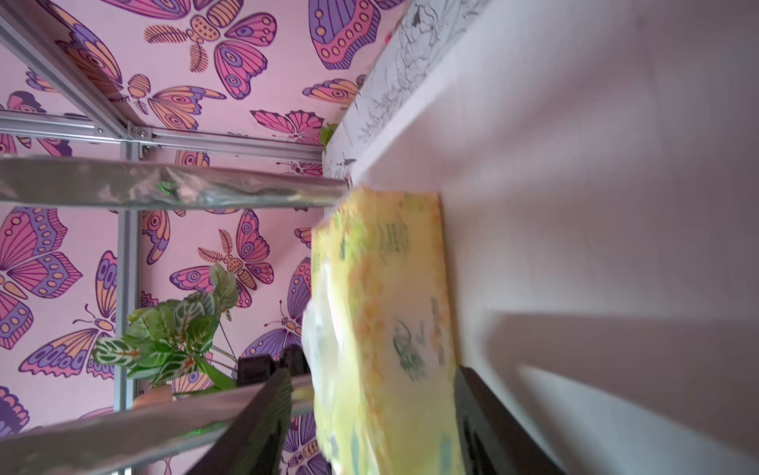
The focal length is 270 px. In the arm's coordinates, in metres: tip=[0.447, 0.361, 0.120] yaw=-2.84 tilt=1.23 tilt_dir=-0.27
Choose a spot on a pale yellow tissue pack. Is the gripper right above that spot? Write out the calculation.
Pale yellow tissue pack: pixel (378, 335)
Going straight down, the gripper lands at: (401, 379)
Error right in the picture ≈ -0.006 m
Error up in the picture ≈ 0.013 m
Picture right, in the arm's axes = (cos(yaw), sin(yaw)) = (cos(-2.84), sin(-2.84)) = (-0.955, -0.297)
Picture up, in the arm's axes = (-sin(yaw), cos(yaw)) = (0.297, -0.955)
Move = error right × picture right + error up × picture up = -0.006 × (-0.955, -0.297) + 0.013 × (0.297, -0.955) = (0.010, -0.011) m
Target = tip + move = (0.447, 0.361) + (0.010, -0.011) = (0.457, 0.350) m
Distance to move = √(0.010² + (-0.011)²) = 0.015 m
Lined up (within 0.02 m)? 0.015 < 0.02, so yes
